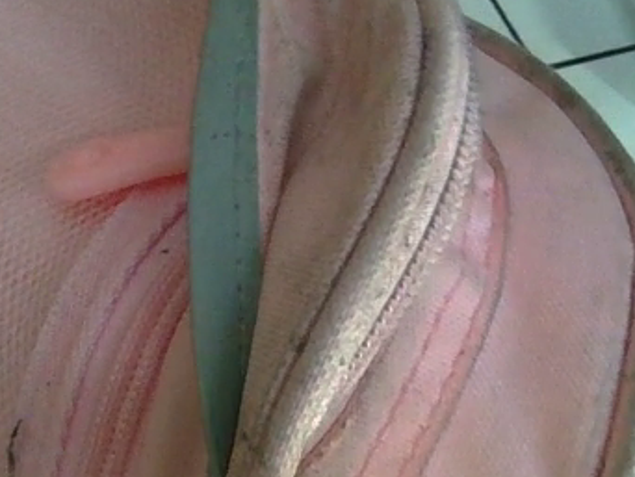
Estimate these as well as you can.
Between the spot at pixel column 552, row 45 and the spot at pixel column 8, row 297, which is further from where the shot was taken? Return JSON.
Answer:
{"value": "spot at pixel column 552, row 45"}
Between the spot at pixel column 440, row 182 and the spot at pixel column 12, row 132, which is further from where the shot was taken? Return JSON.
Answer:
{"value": "spot at pixel column 12, row 132"}
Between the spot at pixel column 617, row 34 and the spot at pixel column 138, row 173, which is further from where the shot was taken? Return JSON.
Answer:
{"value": "spot at pixel column 617, row 34"}
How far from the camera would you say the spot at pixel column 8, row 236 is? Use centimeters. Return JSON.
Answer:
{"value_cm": 17.7}
